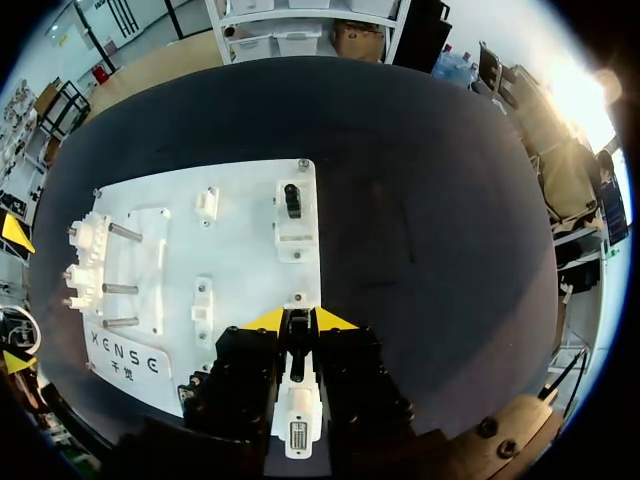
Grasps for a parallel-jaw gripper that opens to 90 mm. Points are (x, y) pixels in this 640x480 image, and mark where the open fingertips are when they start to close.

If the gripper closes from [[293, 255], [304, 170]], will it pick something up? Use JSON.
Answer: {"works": true}

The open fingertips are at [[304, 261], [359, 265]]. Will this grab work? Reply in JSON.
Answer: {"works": false, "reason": "misses"}

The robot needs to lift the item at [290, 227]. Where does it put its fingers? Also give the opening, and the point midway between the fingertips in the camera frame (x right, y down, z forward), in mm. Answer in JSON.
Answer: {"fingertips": [[274, 213], [325, 212]], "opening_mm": 36, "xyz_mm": [-6, -15, 148]}

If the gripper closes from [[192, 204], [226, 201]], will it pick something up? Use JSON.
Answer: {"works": true}

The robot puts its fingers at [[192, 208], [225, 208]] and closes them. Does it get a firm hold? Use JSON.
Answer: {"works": true}

